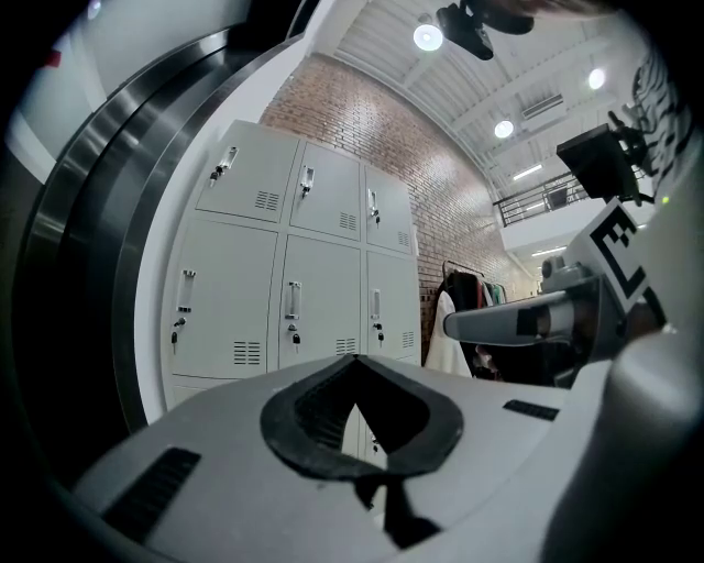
3D dist the surface at (318,308) to the surface at (248,316) (millimetres): 197
the surface at (366,157) distance to camera (millimetres): 1368
distance camera to the surface at (318,308) (millimetres): 485
the surface at (363,231) distance to camera (millimetres): 627
distance camera to the surface at (463,155) (millimetres): 3789
direct distance the surface at (463,155)–the surface at (321,150) (millimetres): 5684
